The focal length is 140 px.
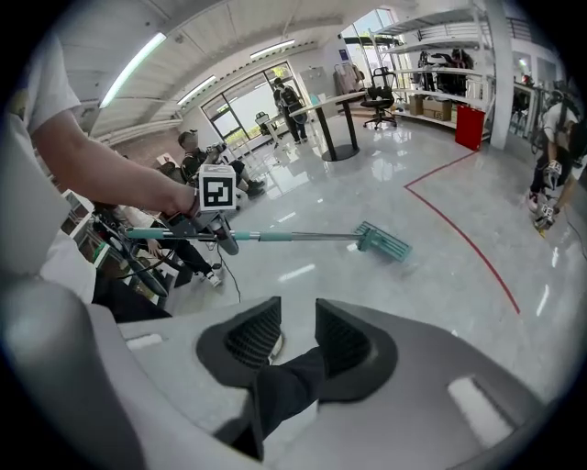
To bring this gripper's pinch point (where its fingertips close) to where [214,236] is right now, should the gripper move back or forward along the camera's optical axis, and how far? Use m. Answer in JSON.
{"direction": "forward", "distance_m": 0.169}

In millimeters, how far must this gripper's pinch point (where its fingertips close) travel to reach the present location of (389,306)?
706

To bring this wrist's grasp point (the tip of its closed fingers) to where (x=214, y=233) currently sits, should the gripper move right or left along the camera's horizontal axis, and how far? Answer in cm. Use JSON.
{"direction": "left", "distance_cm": 16.9}

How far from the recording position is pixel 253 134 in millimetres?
4111

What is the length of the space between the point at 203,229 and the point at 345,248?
30.69 inches

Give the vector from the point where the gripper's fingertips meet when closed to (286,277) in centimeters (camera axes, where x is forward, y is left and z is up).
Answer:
(77.4, 5.9, -23.6)

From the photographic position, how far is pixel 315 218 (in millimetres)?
1109

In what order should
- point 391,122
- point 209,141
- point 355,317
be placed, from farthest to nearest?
point 209,141
point 391,122
point 355,317

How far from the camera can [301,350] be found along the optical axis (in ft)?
1.90

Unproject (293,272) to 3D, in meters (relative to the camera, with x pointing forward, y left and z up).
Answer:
(0.888, 0.018, -0.253)

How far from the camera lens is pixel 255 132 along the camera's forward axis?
13.399 feet

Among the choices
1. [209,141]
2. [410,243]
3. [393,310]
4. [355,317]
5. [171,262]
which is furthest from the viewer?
[209,141]

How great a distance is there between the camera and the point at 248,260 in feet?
3.64

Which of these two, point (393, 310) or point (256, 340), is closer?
point (256, 340)

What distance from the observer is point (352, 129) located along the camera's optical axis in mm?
1392

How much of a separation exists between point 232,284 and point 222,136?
17.269 ft

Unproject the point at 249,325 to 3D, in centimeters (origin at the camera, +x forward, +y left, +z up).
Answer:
(7.2, 2.9, -5.5)

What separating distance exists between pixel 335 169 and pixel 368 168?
1.203 feet

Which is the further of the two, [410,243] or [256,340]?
[410,243]

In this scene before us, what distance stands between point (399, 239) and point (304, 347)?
807 millimetres

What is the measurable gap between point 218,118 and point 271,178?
4.16 m

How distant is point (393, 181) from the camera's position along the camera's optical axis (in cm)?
101.5

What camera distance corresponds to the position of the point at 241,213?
65.41 inches

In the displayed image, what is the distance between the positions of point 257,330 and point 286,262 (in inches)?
35.07

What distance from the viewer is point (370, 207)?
960 mm

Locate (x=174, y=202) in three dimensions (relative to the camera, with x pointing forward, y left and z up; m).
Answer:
(0.205, 0.226, 0.058)

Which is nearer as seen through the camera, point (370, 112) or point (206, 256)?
point (206, 256)
